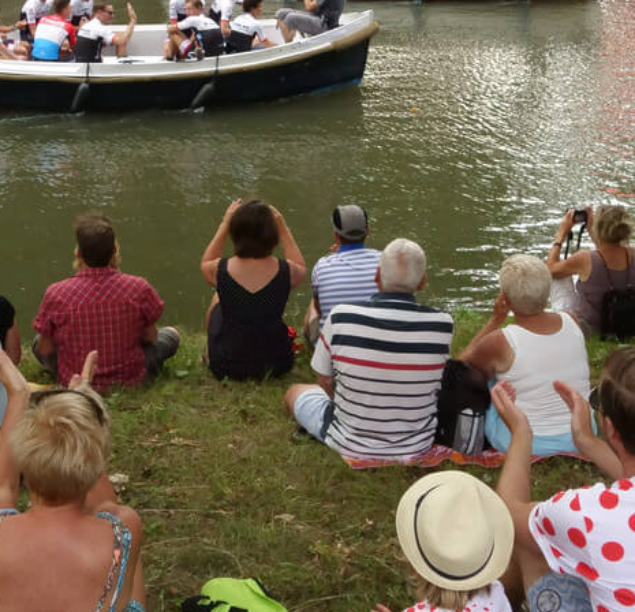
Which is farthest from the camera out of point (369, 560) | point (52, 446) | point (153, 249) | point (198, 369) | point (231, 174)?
point (231, 174)

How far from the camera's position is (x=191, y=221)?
31.9 feet

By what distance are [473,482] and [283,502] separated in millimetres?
1710

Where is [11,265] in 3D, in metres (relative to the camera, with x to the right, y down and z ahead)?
(-2.38, -0.31, 8.79)

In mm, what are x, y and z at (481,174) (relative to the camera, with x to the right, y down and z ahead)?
(1593, -1283, 10980)

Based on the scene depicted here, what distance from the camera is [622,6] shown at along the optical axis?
63.1ft

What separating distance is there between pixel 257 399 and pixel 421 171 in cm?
577

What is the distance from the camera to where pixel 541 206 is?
10214mm

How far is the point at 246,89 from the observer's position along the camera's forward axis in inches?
501

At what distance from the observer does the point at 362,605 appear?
13.0ft

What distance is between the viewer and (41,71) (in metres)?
11.9

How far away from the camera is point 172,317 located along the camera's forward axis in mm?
8068

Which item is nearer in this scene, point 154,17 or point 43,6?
point 43,6

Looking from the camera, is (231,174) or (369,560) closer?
(369,560)

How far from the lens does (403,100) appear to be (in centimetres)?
1343

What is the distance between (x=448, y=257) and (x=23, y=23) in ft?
23.0

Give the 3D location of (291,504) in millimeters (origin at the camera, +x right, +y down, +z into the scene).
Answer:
(-107, 813, 4664)

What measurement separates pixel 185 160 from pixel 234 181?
792 mm

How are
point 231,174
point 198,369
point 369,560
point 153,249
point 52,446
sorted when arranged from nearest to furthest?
1. point 52,446
2. point 369,560
3. point 198,369
4. point 153,249
5. point 231,174

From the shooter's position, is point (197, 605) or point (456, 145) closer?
point (197, 605)

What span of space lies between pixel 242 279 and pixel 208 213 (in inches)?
170

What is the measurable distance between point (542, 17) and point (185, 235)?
10.7 m

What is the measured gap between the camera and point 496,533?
305 centimetres
